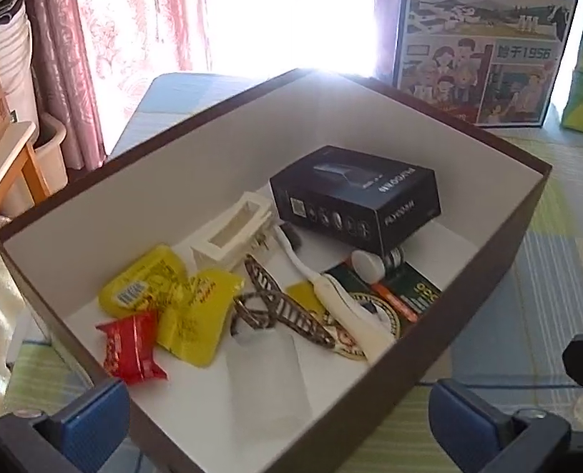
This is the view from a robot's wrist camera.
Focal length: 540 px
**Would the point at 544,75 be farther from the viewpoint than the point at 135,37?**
nope

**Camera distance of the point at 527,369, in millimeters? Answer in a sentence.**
Its depth is about 383 mm.

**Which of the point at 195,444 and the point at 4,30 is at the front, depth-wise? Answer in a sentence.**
The point at 195,444 is nearer the lens.

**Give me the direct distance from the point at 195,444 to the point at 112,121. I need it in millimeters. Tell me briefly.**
Around 1526 mm.

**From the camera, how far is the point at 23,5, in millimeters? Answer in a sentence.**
The point at 23,5 sits about 1245 mm away.

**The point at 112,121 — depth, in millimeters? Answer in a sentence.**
I'd estimate 1670 mm.

